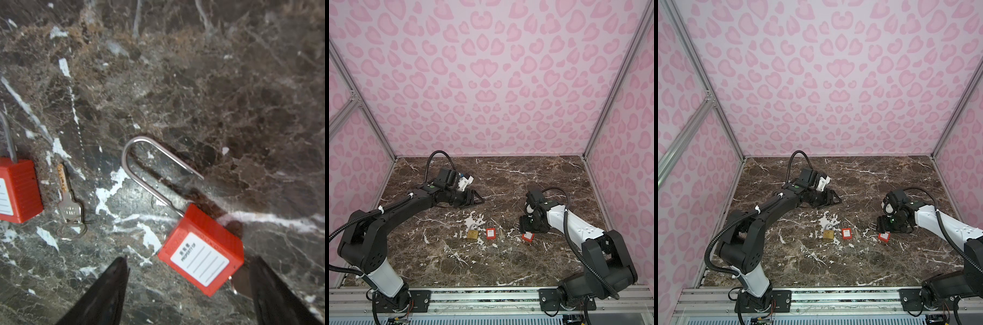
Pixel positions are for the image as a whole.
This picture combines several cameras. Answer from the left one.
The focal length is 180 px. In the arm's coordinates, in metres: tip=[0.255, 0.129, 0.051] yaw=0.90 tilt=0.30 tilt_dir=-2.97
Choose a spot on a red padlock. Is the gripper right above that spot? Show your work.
Red padlock: at (200, 250)
Spot straight below the gripper: (192, 238)
Offset right in the picture ≈ 0.005 m
Offset up in the picture ≈ -0.008 m
Picture right, in the arm's axes = (cos(yaw), sin(yaw)) = (cos(0.90), sin(0.90)) = (0.622, 0.783)
Picture up, in the arm's axes = (-sin(yaw), cos(yaw)) = (-0.783, 0.622)
Move = offset right × picture right + offset up × picture up = 0.005 × (0.622, 0.783) + (-0.008) × (-0.783, 0.622) = (0.009, -0.001) m
Goal = tip + move = (0.255, 0.129) + (0.009, -0.001) = (0.264, 0.128) m
Distance to move = √(0.009² + (-0.001)²) = 0.009 m
Lined up (within 0.02 m)? 0.009 < 0.02, so yes
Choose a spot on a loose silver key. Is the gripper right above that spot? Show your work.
Loose silver key: at (68, 196)
Spot straight below the gripper: (192, 238)
Offset right in the picture ≈ -0.109 m
Offset up in the picture ≈ 0.008 m
Picture right, in the arm's axes = (cos(yaw), sin(yaw)) = (cos(0.90), sin(0.90)) = (0.622, 0.783)
Picture up, in the arm's axes = (-sin(yaw), cos(yaw)) = (-0.783, 0.622)
Move = offset right × picture right + offset up × picture up = -0.109 × (0.622, 0.783) + 0.008 × (-0.783, 0.622) = (-0.074, -0.080) m
Goal = tip + move = (0.255, 0.129) + (-0.074, -0.080) = (0.181, 0.049) m
Distance to move = √((-0.074)² + (-0.080)²) = 0.109 m
Lined up (within 0.02 m)? 0.109 ≥ 0.02, so no
